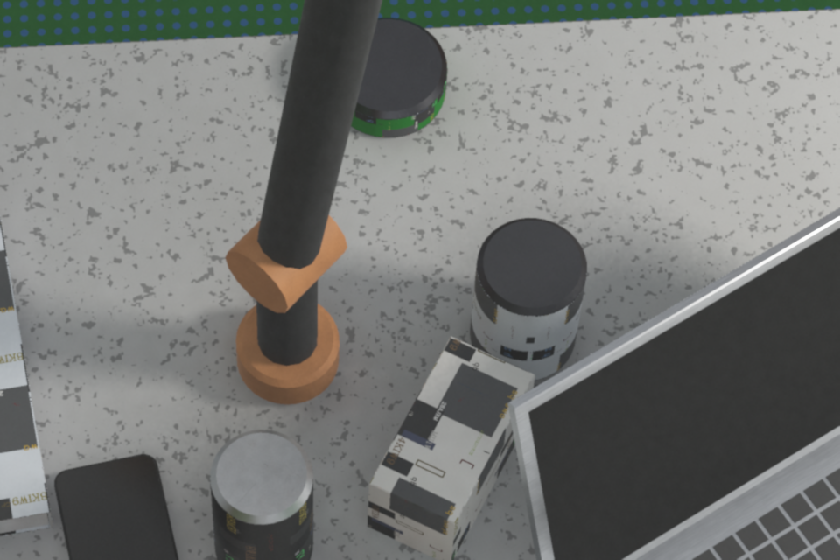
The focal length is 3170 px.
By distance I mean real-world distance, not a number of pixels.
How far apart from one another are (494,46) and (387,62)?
0.308 feet

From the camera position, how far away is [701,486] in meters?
2.116

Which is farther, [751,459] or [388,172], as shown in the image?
[388,172]

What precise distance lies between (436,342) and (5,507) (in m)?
0.322

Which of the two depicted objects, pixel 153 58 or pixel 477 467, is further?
pixel 153 58

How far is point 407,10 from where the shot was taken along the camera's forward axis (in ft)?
11.103

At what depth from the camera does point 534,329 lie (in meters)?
2.119

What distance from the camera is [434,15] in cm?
338.2

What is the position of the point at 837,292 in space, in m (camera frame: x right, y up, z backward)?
(0.273, -0.008, -2.068)

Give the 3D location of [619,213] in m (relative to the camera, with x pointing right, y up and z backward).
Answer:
(0.142, 0.048, -2.259)

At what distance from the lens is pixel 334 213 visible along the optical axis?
2252 mm

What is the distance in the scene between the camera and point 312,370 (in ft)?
7.075

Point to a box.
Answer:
[447, 451]

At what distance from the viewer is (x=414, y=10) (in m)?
3.385

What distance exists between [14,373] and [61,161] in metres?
0.184

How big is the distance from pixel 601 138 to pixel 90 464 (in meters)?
0.441

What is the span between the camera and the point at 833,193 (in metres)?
2.272

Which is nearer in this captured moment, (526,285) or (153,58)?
(526,285)
